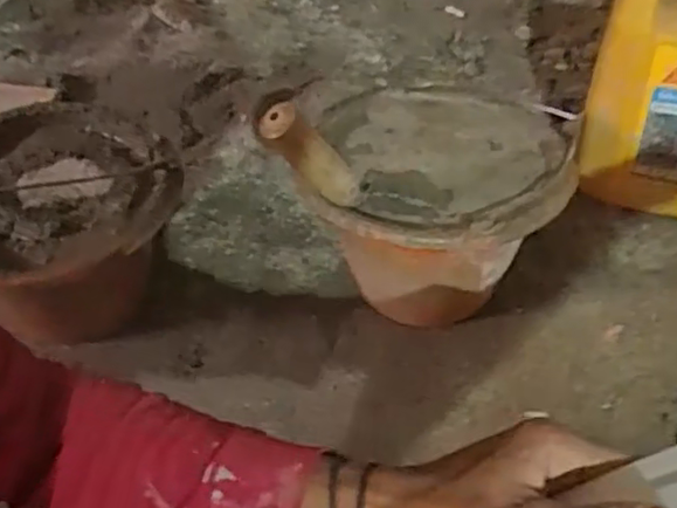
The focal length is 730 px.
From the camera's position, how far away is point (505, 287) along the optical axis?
0.807 m

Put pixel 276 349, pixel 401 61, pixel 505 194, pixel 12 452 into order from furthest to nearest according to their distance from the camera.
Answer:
pixel 401 61
pixel 276 349
pixel 505 194
pixel 12 452

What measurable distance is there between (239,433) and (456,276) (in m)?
0.337

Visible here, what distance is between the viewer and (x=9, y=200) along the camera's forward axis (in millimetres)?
717

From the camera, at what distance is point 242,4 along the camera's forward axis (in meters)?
1.295

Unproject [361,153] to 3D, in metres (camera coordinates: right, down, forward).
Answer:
(0.024, -0.102, 0.742)

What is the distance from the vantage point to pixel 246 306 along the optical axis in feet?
2.638

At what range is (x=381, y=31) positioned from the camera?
1235mm

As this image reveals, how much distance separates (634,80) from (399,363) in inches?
15.13

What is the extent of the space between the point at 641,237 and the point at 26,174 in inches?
26.52

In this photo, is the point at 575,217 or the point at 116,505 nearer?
the point at 116,505

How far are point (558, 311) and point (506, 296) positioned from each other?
56 mm

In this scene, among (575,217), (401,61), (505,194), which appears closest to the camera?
(505,194)

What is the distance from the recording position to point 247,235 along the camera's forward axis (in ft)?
2.837

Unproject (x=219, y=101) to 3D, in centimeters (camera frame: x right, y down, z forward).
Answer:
(-17.4, -22.2, 106.2)

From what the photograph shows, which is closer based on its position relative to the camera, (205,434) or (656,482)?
(656,482)

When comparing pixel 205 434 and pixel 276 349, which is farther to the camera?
pixel 276 349

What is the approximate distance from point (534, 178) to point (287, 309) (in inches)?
11.54

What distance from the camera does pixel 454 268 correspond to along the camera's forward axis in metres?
0.685

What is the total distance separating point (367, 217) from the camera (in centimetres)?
66.1

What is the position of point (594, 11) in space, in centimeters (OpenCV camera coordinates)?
(43.9, -41.6, 125.5)

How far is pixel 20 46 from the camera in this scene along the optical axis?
1203mm

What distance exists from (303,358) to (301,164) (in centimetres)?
22.8
